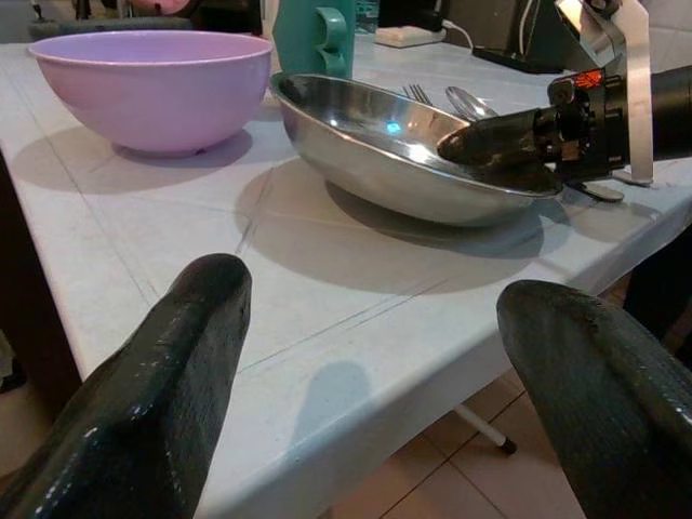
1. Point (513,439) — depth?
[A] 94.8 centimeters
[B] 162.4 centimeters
A
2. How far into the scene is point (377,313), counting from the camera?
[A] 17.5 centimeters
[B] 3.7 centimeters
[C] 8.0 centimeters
A
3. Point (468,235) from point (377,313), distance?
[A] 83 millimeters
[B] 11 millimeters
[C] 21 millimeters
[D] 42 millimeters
A
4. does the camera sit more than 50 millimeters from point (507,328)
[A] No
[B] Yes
B
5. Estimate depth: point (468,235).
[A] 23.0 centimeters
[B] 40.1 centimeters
A
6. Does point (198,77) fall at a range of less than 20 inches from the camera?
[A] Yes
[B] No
A
